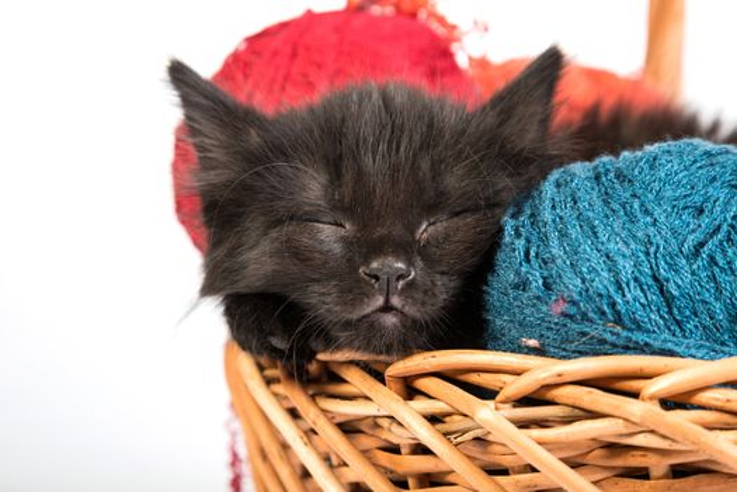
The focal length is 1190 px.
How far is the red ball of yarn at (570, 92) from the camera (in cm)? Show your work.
Opposite edges: (471, 79), (669, 101)
Actual size ≈ 6.8 cm
Size in the image = √((669 − 471)² + (101 − 79)²) = 199 px
Distance = focal length × actual size / size in the image = 1190 × 6.8 / 199 = 40.7 cm
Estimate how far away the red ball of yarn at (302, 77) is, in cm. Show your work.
Opposite edges: (174, 197), (450, 42)
Actual size ≈ 10.1 cm
Size in the image = √((450 − 174)² + (197 − 42)²) = 317 px
Distance = focal length × actual size / size in the image = 1190 × 10.1 / 317 = 37.9 cm
